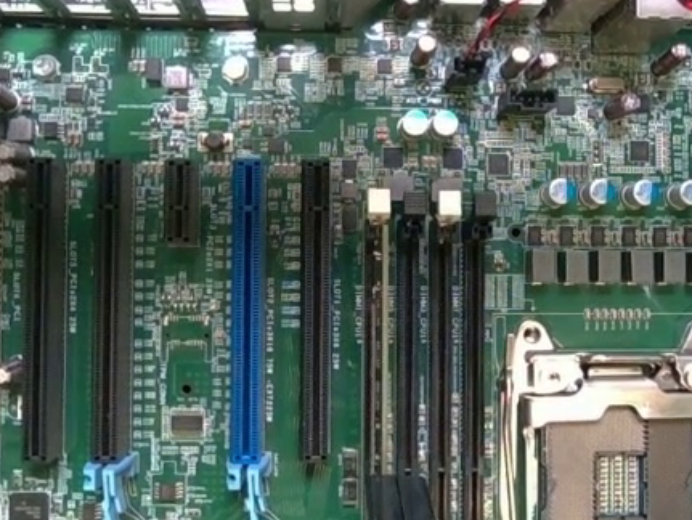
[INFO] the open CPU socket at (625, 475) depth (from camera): 0.197 metres
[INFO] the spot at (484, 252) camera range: 0.197 metres
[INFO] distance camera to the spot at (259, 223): 0.192 metres
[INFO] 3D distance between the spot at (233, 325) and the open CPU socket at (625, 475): 0.131 metres
